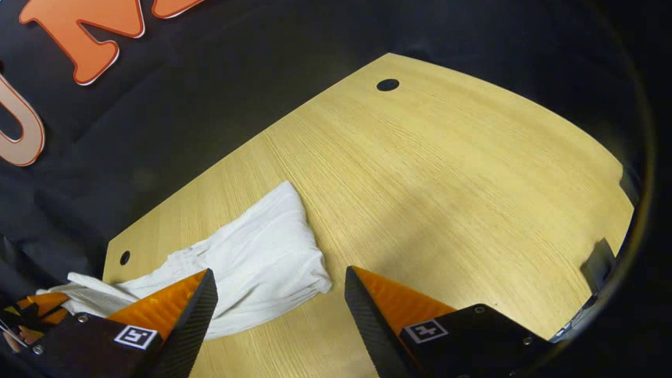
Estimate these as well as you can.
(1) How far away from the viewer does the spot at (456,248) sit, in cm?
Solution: 27.2 cm.
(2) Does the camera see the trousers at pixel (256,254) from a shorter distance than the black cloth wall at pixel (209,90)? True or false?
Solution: True.
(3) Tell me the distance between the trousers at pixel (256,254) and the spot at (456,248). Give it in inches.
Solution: 10.5 in.
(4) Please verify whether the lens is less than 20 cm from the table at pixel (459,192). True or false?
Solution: False.
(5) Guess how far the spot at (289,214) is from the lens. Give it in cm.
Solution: 36.8 cm.
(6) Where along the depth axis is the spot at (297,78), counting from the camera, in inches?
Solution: 20.3 in.
